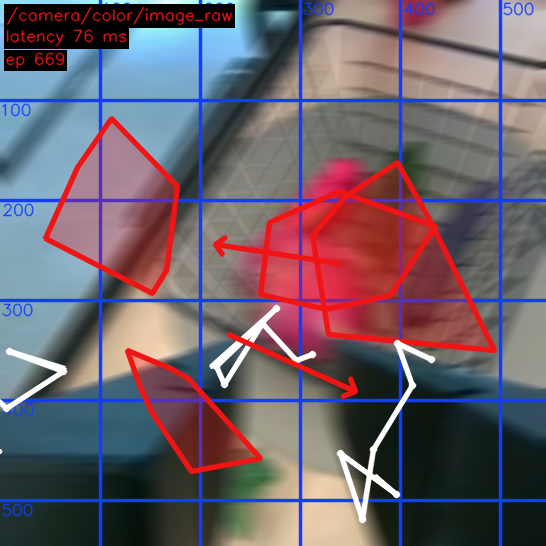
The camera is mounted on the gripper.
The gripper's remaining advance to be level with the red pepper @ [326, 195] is 35.3 cm.
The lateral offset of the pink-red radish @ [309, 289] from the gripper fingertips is 3.6 cm right.
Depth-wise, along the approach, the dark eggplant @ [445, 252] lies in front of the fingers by 29.2 cm.
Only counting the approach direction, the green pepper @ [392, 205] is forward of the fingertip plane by 33.3 cm.
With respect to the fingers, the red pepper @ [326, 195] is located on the right.
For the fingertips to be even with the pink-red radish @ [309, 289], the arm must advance 23.3 cm.
